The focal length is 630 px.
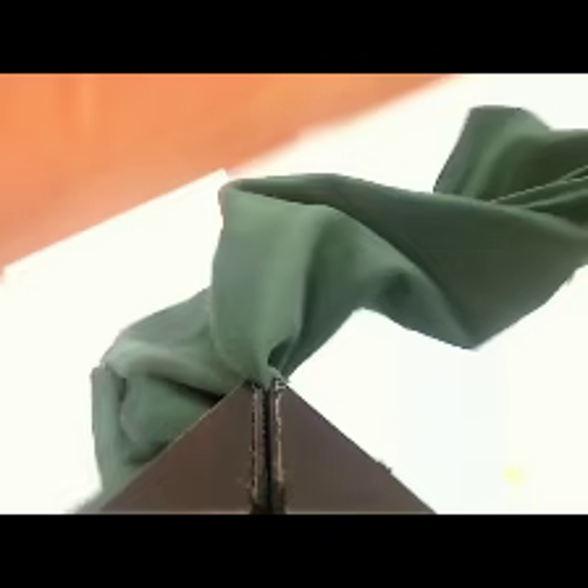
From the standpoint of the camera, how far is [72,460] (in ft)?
2.056

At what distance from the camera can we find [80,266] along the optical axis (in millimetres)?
756

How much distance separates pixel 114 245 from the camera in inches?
31.04

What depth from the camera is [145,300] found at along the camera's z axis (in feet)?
2.475

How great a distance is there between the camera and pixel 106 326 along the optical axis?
72.0 centimetres

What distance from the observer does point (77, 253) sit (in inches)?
30.17

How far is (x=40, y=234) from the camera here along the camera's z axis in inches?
29.11
